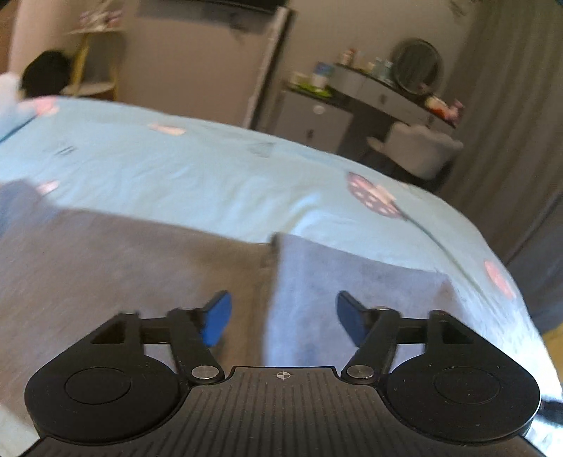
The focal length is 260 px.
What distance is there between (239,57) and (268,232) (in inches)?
61.76

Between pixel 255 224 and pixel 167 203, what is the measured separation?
0.117 m

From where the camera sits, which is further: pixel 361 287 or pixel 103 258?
pixel 361 287

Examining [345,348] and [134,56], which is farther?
[134,56]

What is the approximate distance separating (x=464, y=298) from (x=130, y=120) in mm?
730

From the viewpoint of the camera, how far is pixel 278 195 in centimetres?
40.1

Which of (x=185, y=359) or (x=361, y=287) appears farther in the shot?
(x=361, y=287)

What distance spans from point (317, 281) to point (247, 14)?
5.709 feet

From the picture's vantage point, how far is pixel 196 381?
5.8 centimetres

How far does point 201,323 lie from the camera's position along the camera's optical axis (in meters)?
0.100

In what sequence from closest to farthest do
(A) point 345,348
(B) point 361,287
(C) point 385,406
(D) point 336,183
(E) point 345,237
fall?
1. (C) point 385,406
2. (A) point 345,348
3. (B) point 361,287
4. (E) point 345,237
5. (D) point 336,183

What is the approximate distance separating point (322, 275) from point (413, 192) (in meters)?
0.539

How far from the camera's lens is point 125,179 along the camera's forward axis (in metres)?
0.318

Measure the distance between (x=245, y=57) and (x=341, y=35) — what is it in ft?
2.060

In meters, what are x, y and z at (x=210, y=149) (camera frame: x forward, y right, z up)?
(0.443, -0.130, 0.156)

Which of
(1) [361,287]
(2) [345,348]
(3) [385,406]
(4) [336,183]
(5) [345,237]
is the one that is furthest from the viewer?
(4) [336,183]

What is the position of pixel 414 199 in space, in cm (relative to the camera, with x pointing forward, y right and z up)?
(60.6, 33.0, 9.4)

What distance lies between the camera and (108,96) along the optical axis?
1293 millimetres

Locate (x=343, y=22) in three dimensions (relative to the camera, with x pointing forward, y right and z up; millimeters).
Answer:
(1215, 373, 1334)

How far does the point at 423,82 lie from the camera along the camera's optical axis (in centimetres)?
146.4

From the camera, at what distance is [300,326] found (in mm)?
199

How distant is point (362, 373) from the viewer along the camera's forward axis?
0.061 metres

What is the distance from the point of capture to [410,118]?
1.342 metres
